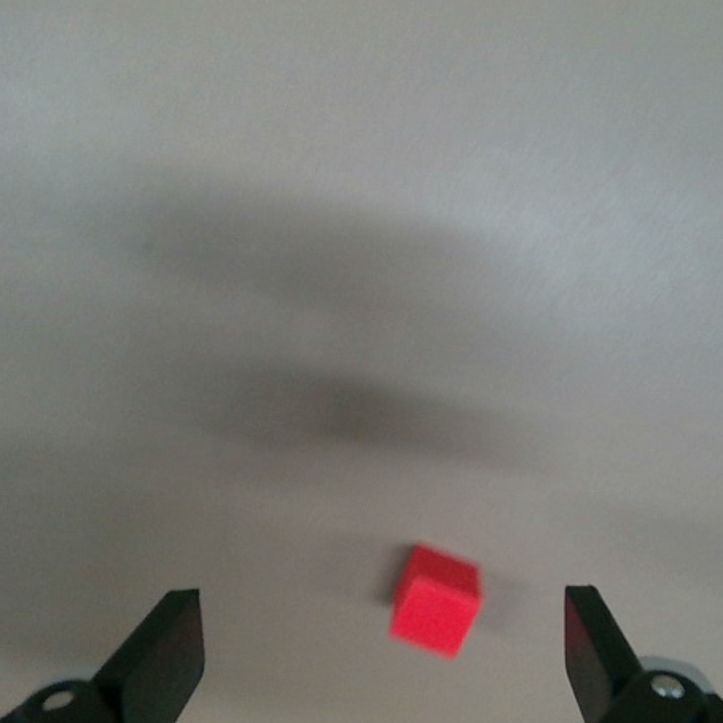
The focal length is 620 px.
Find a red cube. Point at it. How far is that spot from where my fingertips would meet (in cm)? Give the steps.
Where the fingertips would meet: at (383, 598), depth ≈ 16.4 cm
Red cube: at (437, 599), depth ≈ 28.8 cm
Forward = object depth - fingertip depth = 28.8 - 16.4 = 12.4 cm
Right of the fingertips ≈ 1.7 cm
Down from the fingertips ≈ 4.6 cm
Straight-line distance = √(forward² + right² + down²) = √(12.4² + 1.7² + 4.6²) = 13.3 cm
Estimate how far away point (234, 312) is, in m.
0.289
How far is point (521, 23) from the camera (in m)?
0.257
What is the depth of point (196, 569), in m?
0.321
